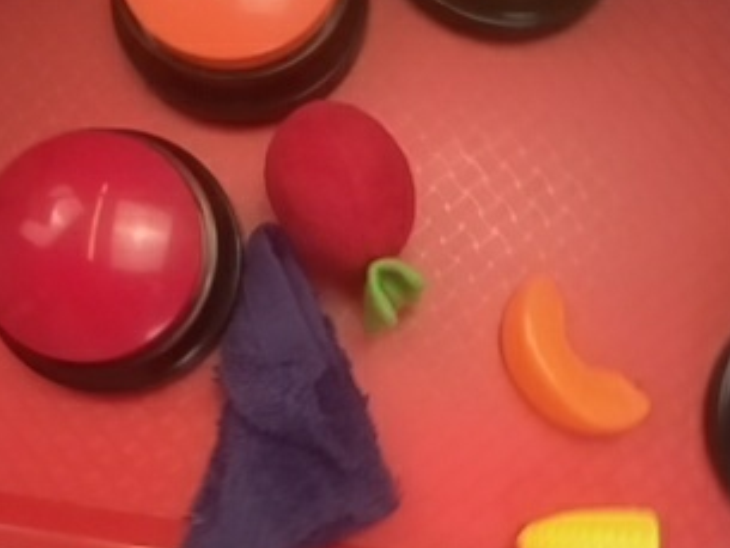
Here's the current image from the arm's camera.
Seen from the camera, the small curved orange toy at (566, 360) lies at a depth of 26 centimeters.
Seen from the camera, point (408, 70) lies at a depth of 29 centimeters.
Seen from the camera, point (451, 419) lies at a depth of 26 centimeters.
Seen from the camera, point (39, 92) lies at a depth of 29 centimeters.
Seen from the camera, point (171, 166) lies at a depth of 25 centimeters.
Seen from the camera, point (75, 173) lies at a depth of 24 centimeters.
